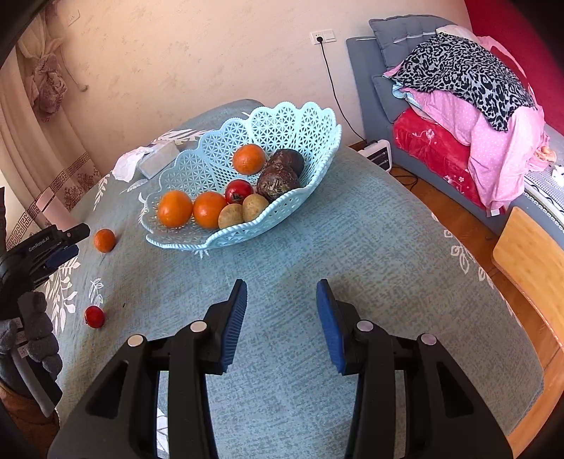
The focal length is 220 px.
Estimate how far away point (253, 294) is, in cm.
15.0
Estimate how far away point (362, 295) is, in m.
0.117
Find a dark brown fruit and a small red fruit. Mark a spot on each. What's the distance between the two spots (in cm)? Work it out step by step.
Dark brown fruit: pixel (277, 179), depth ≈ 17.8 cm
Small red fruit: pixel (238, 190), depth ≈ 20.3 cm
Difference across the image ≈ 3.8 cm
Depth difference = 20.3 − 17.8 = 2.5 cm
Straight-line distance = √(difference across the image² + depth difference²) = √(3.8² + 2.5²) = 4.5 cm
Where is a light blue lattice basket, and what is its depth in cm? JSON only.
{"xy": [308, 129], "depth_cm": 21.9}
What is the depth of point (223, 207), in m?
0.201
